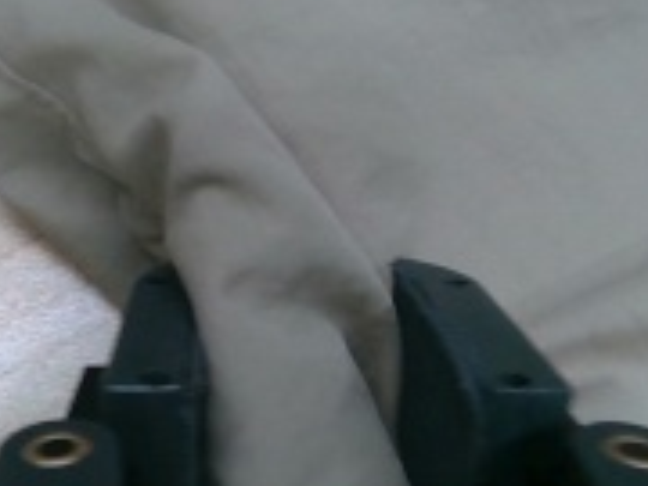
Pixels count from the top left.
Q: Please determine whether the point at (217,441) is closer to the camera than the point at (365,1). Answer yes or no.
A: Yes
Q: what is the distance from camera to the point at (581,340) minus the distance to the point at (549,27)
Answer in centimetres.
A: -2.6 centimetres
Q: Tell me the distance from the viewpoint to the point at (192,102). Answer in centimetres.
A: 9.3 centimetres
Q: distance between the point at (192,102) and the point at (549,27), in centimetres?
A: 6.3 centimetres
